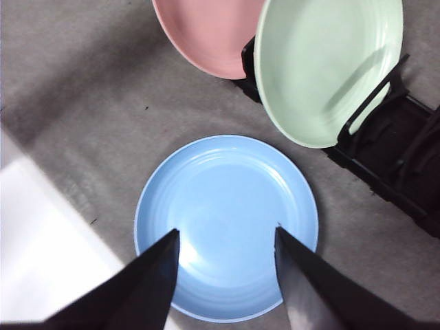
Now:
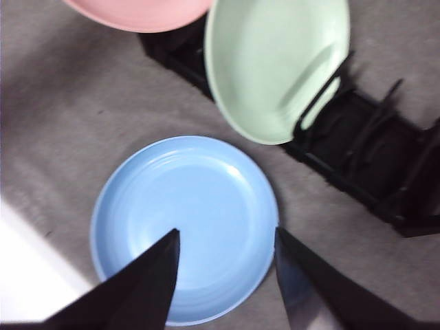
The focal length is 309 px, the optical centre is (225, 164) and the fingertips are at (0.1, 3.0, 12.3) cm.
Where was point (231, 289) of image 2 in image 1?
[266, 291]
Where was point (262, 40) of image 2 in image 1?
[311, 41]
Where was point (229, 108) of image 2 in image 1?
[273, 108]
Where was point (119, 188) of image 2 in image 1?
[162, 182]
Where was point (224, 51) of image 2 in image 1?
[272, 50]
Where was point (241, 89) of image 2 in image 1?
[287, 90]
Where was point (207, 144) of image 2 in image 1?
[247, 144]
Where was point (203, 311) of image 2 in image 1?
[236, 310]
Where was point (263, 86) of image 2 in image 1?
[309, 88]
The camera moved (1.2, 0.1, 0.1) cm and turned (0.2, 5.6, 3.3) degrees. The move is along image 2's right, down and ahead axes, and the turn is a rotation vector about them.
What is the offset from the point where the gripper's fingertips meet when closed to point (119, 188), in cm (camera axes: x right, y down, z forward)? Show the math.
Same point in image 1: (162, 182)
Lens distortion: small, but the point shifts too little to triangulate reliably
Depth ≈ 35.1 cm
Right of the camera = (x - centre x) · depth / focal length = (119 - 225) · 35.1 / 309 = -12.0 cm
Down from the camera = (y - centre y) · depth / focal length = (188 - 164) · 35.1 / 309 = 2.7 cm
Offset = (right, down, depth) - fingertips = (-12.0, 2.7, 35.1) - (0.1, 3.0, 12.3) = (-12.1, -0.3, 22.8) cm
Between the fingers? no
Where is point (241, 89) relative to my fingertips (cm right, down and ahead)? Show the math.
Same point in image 1: (287, 90)
Lens distortion: small
With the camera's turn undone = (287, 90) rotated by (-0.2, -5.6, -3.3) degrees = (252, 90)
Parallax in x = 252 - 241 = 11 px
Pixels from centre = 252 - 225 = 27 px
Depth = (focal length · move right - pixels from centre · move ahead) / parallax = (309 · 1.2 - 27 · 0.1) / 11 = (370.8 - 2.7) / 11 = 368.1 / 11 = 33.5 cm
Right of the camera = (x - centre x) · depth / focal length = (241 - 225) · 33.5 / 309 = 1.7 cm
Down from the camera = (y - centre y) · depth / focal length = (89 - 164) · 33.5 / 309 = -8.1 cm
Offset = (right, down, depth) - fingertips = (1.7, -8.1, 33.5) - (0.1, 3.0, 12.3) = (1.6, -11.1, 21.2) cm
Between the fingers? no
